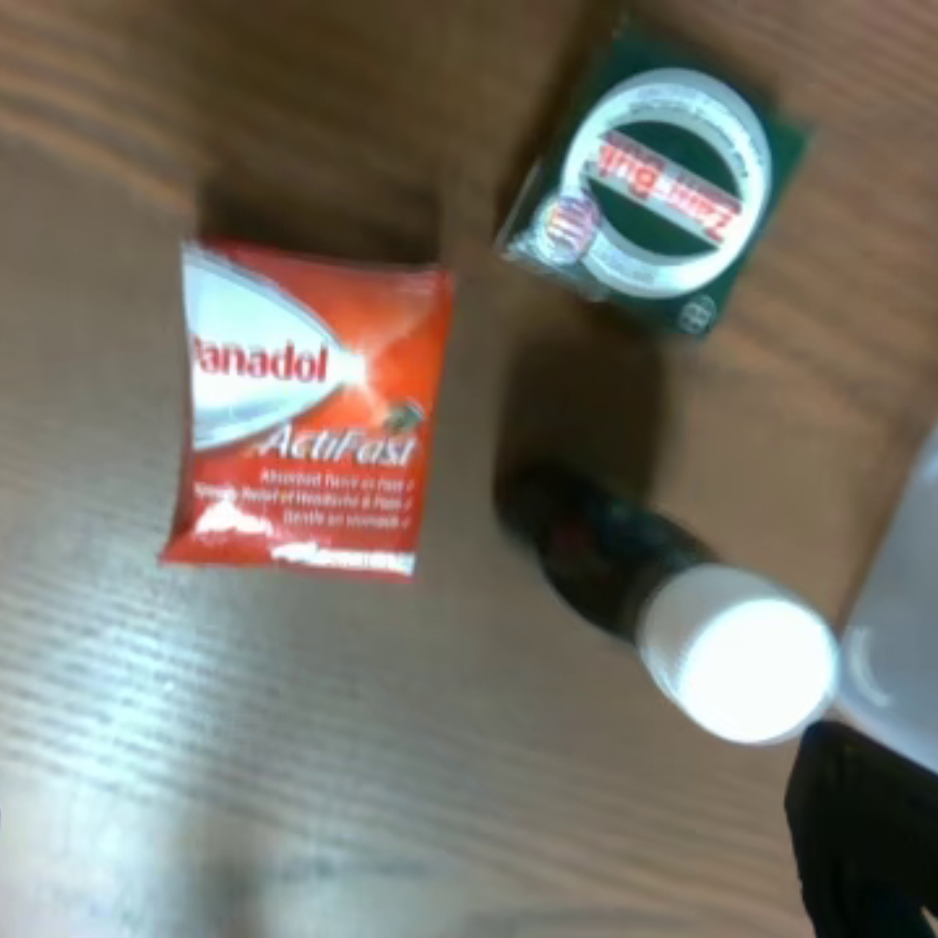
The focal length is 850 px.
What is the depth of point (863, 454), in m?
0.274
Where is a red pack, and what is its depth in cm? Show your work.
Position in the image: (319, 334)
Edges: (296, 565), (319, 261)
Size in pixels = sqrt((319 - 296)^2 + (565 - 261)^2) = 305 px
Real size ≈ 7.8 cm
Depth = focal length * real size / size in pixels = 850 * 7.8 / 305 = 21.7 cm
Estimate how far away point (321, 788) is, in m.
0.275
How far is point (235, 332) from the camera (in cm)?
20.8
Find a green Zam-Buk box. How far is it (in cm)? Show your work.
Position in the image: (660, 173)
Edges: (598, 299), (709, 75)
Size in pixels = sqrt((709 - 598)^2 + (299 - 75)^2) = 250 px
Real size ≈ 6.4 cm
Depth = focal length * real size / size in pixels = 850 * 6.4 / 250 = 21.8 cm
